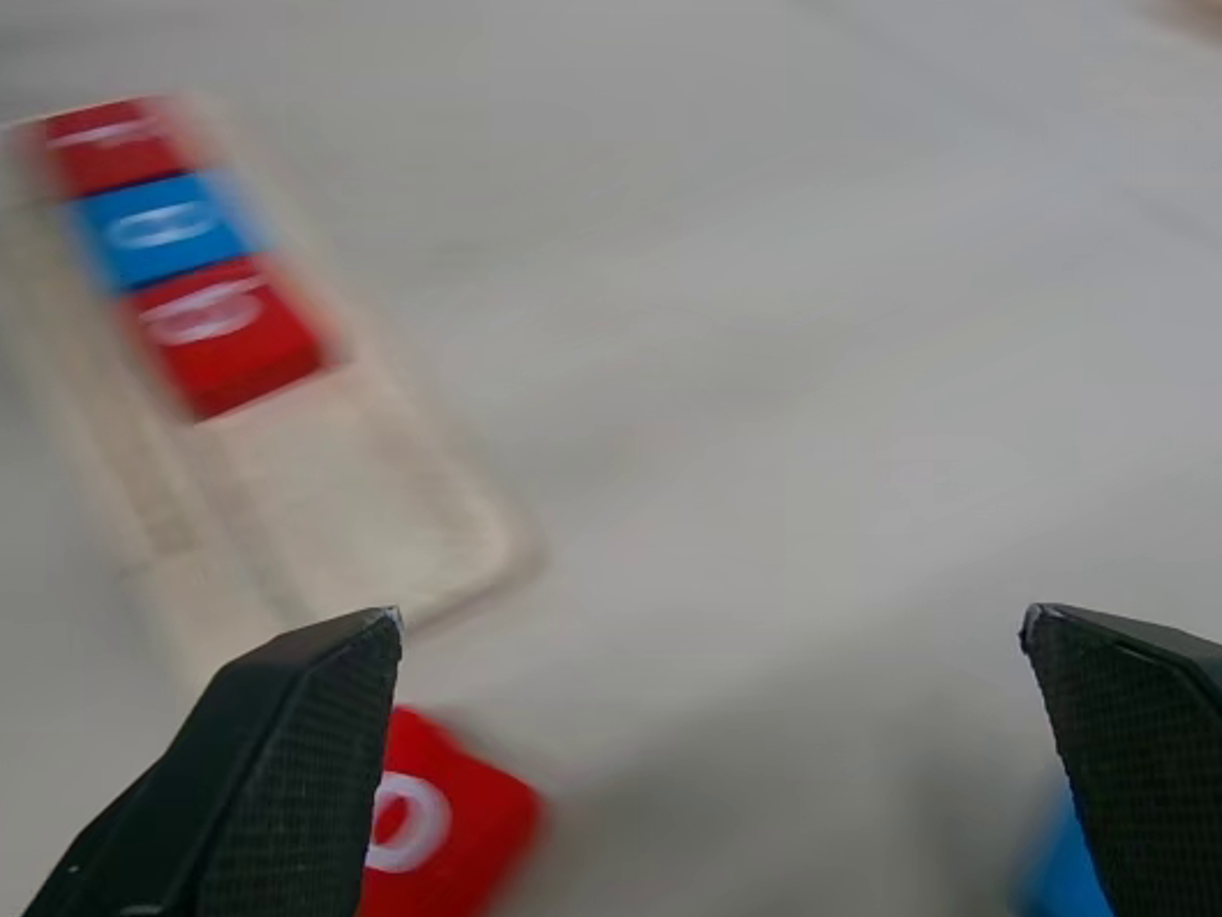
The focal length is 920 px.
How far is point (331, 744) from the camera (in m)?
0.081
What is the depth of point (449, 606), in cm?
15.9
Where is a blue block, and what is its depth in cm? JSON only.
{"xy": [146, 234], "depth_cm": 19.2}
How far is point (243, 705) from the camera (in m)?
0.072
